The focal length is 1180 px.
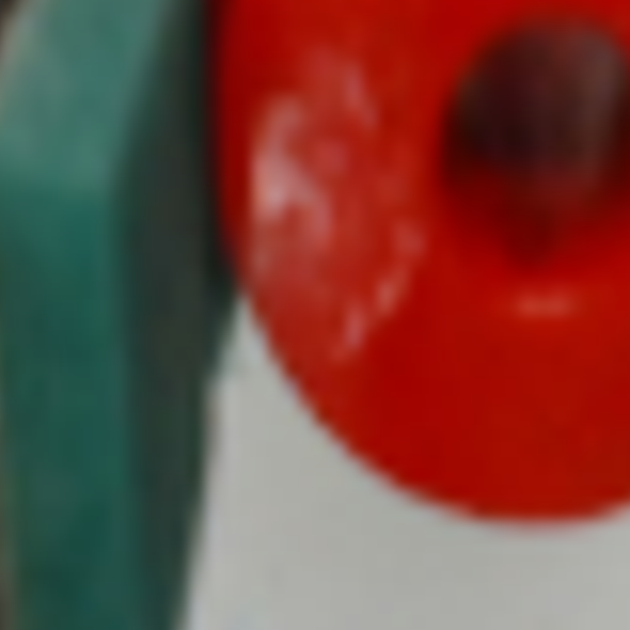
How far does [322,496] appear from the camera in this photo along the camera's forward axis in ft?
1.22

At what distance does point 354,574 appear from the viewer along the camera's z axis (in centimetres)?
38.0

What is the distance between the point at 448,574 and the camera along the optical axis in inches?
14.94

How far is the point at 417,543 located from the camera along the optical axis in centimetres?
37.6

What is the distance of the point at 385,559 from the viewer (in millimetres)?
378

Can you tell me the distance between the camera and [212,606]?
38.7 cm

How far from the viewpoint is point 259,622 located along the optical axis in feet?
1.27
